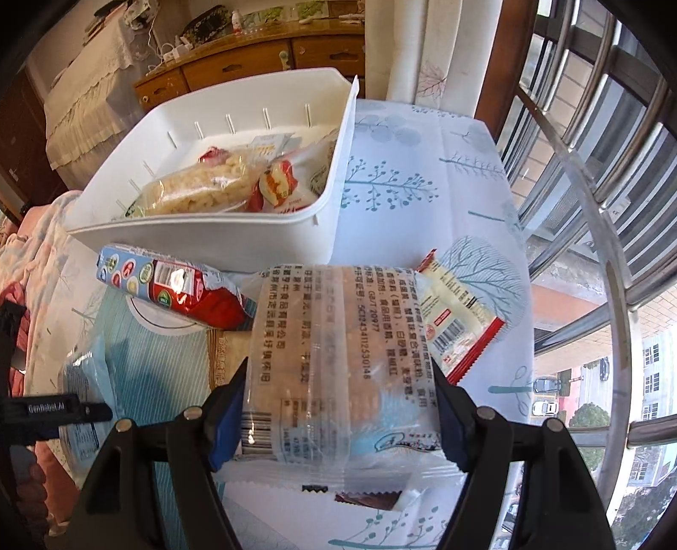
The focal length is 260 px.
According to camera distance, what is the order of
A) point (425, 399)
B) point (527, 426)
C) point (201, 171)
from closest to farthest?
point (527, 426)
point (425, 399)
point (201, 171)

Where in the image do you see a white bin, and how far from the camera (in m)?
[209,227], 0.142 m

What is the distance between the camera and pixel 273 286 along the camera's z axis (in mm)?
119

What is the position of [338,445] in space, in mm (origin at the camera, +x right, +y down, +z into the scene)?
(0, 60, 77)

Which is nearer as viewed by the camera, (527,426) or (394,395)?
(527,426)

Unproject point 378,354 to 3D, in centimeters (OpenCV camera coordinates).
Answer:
(1.6, 3.1, 9.9)

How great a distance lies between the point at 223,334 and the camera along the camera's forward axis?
181 millimetres

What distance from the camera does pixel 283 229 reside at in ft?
0.449

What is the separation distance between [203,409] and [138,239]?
0.173 metres

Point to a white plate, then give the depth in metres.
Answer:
[154,321], 0.201 metres

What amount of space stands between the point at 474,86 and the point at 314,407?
43.0 centimetres

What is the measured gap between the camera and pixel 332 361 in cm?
9.6

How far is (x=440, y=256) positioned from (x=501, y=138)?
47.0 centimetres

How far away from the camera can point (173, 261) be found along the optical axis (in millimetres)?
154

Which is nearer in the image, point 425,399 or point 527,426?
point 527,426

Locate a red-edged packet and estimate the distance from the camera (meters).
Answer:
(461,313), 0.176 meters

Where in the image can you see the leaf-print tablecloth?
(402, 167)

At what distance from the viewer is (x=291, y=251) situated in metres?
0.163

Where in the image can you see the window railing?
(593, 167)

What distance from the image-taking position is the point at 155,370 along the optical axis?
18.0 centimetres

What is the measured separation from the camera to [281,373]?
0.092 metres

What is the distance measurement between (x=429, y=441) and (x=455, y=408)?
0.73 inches
